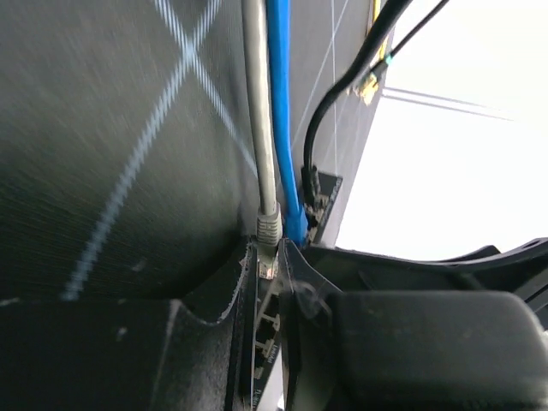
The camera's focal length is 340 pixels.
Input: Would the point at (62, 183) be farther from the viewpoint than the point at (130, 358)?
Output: yes
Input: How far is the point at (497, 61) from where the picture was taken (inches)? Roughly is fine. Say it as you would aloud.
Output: twenty-six inches
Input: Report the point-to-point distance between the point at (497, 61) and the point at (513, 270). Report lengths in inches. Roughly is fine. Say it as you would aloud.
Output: twenty-seven inches
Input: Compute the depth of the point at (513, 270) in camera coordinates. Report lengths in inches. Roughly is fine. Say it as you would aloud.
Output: six inches
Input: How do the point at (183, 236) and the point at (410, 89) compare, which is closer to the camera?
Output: the point at (183, 236)
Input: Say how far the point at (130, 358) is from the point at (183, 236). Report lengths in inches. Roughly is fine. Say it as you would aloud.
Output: three inches
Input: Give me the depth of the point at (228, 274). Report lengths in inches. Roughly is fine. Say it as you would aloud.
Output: four inches
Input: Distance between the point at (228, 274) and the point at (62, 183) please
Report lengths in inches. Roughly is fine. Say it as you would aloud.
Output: two inches
